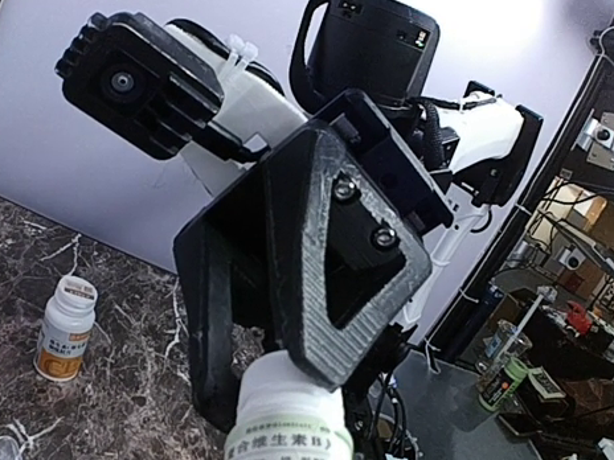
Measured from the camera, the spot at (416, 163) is 16.5 centimetres away.
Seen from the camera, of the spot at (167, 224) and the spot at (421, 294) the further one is the spot at (167, 224).
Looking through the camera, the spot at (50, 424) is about 34.5 centimetres away.
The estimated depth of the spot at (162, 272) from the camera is 68.8 centimetres.
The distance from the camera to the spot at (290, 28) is 64.9 centimetres.
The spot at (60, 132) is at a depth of 66.1 centimetres.
